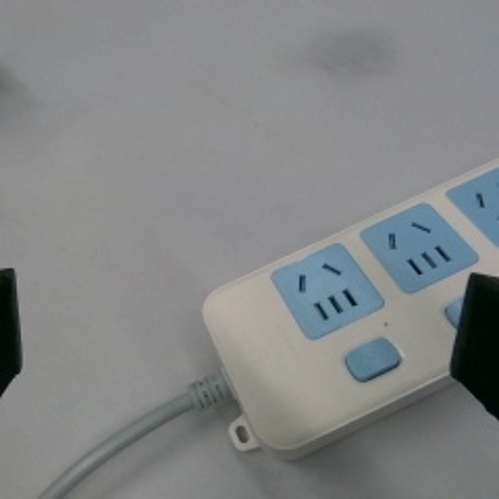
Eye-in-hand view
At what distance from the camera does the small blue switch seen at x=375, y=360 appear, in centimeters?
16.4 cm
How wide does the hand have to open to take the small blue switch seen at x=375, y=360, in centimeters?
1.2 cm
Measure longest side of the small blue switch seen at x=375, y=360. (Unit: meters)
0.020 m
